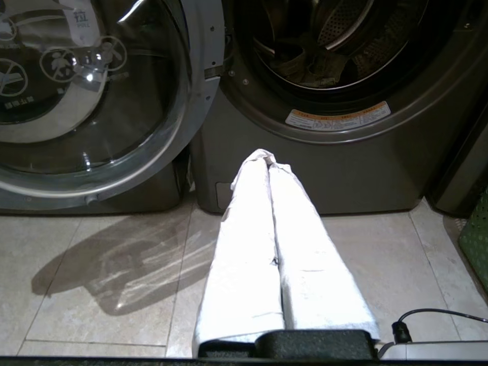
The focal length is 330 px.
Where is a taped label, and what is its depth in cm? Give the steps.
Location: (314, 122)
Opposite edges: (286, 122), (390, 113)
Span in the image = sqrt((390 - 286)^2 + (122 - 113)^2) = 104 px
Actual span ≈ 24.6 cm
Depth = focal length * actual span / span in the image = 330 * 24.6 / 104 = 78.1 cm
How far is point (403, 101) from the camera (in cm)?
75.6
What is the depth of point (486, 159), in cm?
83.4
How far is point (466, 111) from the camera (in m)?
0.76
